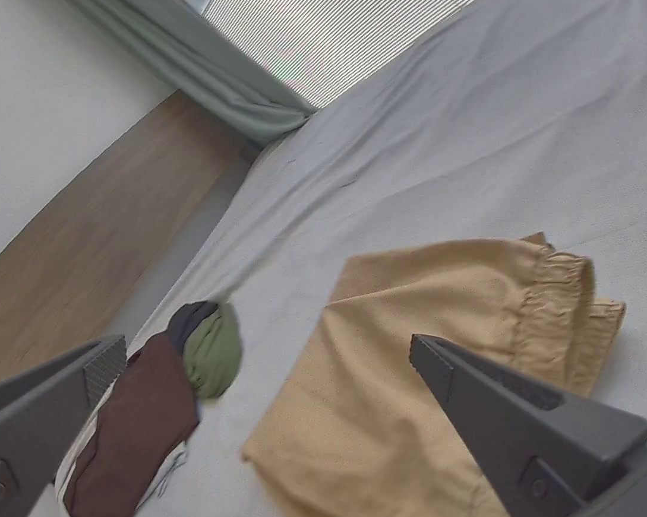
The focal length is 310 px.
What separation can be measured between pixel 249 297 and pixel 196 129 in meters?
0.919

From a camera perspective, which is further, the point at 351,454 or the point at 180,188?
the point at 180,188

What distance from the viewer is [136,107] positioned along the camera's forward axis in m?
0.979

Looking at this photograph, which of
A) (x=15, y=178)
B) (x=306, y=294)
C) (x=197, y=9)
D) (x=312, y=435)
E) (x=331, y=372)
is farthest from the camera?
(x=197, y=9)

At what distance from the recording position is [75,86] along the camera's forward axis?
0.810 m

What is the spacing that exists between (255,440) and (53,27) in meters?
1.610

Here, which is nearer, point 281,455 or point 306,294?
point 281,455

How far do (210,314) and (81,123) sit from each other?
93.0cm

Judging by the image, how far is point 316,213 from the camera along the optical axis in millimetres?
547

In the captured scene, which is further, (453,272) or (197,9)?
(197,9)

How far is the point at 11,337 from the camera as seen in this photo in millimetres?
597

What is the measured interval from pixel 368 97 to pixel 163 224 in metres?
0.780

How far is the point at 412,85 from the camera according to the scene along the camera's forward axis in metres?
0.586

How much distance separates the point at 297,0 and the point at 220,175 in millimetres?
729

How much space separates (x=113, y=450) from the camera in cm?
39.3

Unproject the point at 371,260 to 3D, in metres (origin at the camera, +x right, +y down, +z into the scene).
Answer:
(0.048, 0.002, 0.319)

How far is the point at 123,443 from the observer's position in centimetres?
39.6

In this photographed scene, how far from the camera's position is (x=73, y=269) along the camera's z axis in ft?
2.450

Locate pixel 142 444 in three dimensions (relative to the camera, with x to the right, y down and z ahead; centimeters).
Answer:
(-24.6, 28.9, 38.5)

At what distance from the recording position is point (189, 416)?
15.93 inches

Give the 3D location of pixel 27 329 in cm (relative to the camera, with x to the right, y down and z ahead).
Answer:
(-80.2, 25.3, 63.1)

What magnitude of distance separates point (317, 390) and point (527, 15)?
642 millimetres

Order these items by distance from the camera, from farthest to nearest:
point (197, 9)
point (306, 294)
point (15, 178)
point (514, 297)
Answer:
1. point (197, 9)
2. point (15, 178)
3. point (306, 294)
4. point (514, 297)
